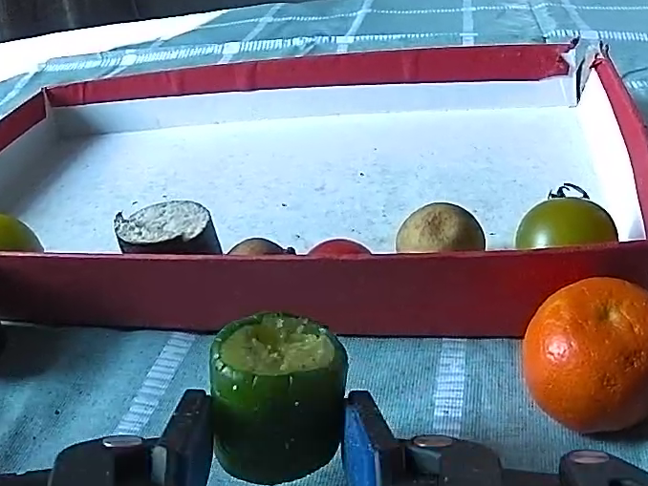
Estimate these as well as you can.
From the camera's view, to catch the orange at 598,348 before it topples sideways into the cucumber stub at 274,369, put the support on its left or right side?
Answer: left
To get the cucumber stub sliding away from the orange at 598,348, which side of it do I hit, left or right, camera view?
Answer: right
